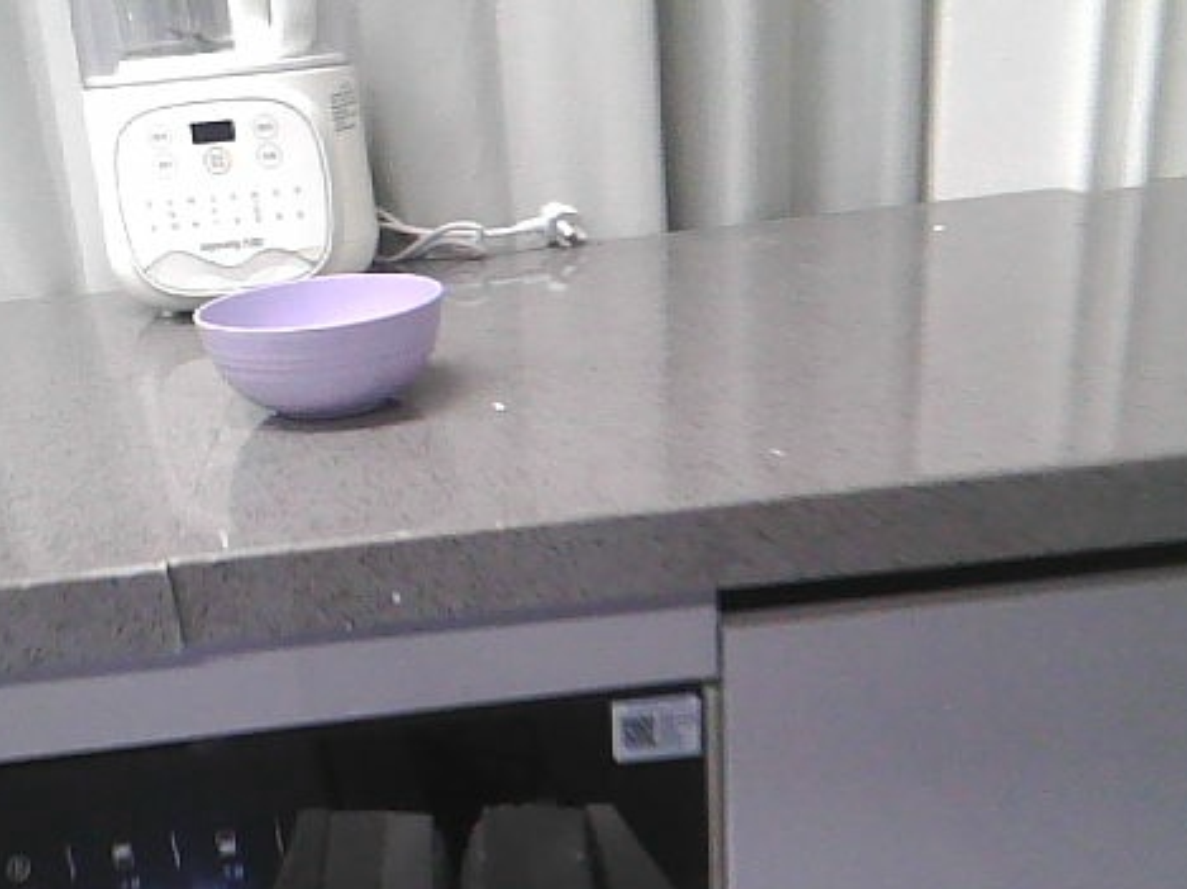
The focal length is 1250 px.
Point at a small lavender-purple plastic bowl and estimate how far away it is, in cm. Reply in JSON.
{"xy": [317, 348], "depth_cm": 62.3}
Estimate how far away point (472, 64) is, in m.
1.059
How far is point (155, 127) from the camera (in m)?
0.875
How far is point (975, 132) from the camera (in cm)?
109.8
